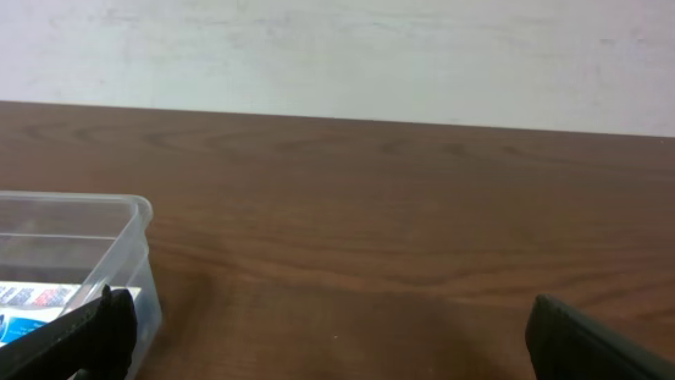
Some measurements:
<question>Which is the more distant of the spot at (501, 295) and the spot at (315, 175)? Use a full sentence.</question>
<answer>Comparing the spot at (501, 295) with the spot at (315, 175), the object at greater depth is the spot at (315, 175).</answer>
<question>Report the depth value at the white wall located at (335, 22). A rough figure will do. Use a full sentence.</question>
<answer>The white wall located at (335, 22) lies at roughly 21 inches from the camera.</answer>
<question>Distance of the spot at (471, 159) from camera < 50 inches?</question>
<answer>Yes.</answer>
